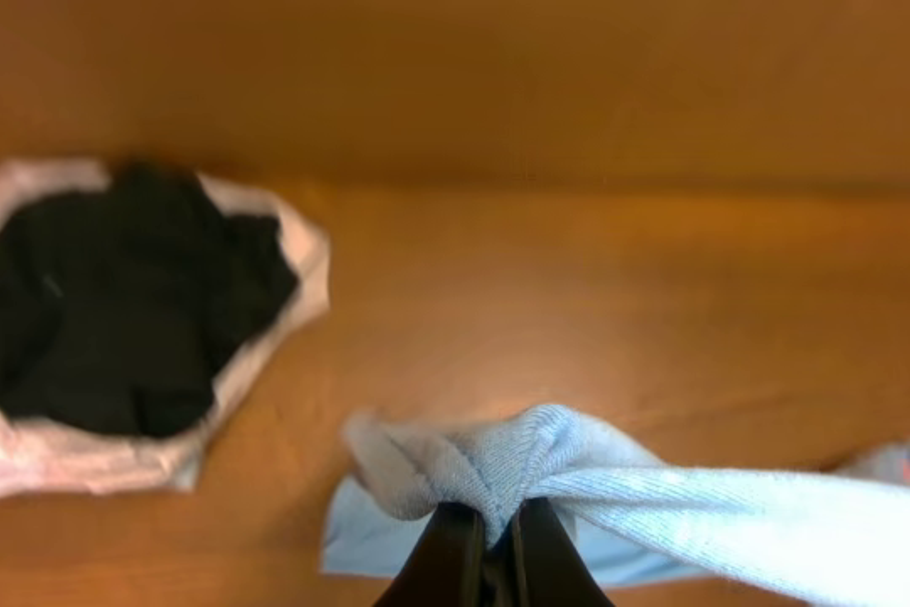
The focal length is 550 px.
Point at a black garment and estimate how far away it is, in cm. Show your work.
Pixel: (137, 280)
Edges: (35, 415), (201, 188)
Span in the image = √((201 - 35)² + (415 - 188)²) = 281 px
True span ≈ 19.8 cm
Distance from the camera = focal length · true span / span in the image = 550 · 19.8 / 281 = 38.8 cm
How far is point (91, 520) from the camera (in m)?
0.45
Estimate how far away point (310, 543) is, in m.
0.47
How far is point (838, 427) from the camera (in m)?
0.59
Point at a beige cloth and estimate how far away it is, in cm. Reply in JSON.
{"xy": [32, 454], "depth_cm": 40.2}
